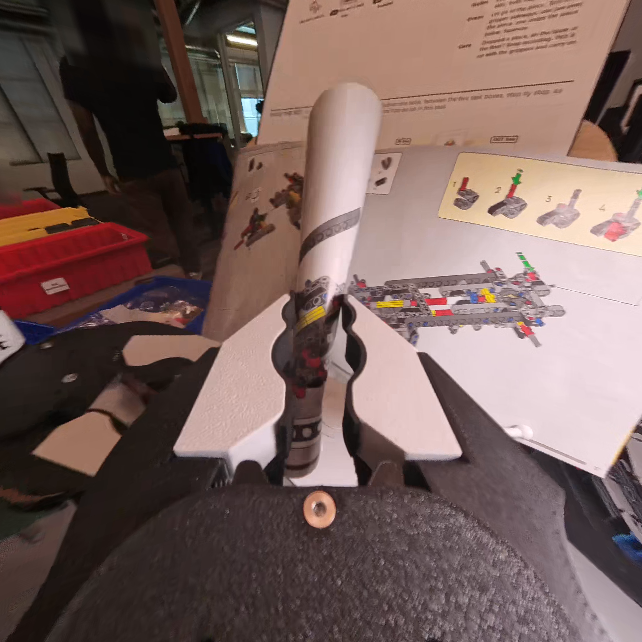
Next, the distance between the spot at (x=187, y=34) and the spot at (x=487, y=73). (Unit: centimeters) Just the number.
644.1

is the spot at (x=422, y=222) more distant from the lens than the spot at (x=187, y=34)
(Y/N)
N

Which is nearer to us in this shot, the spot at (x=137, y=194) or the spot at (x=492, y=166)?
spot at (x=492, y=166)

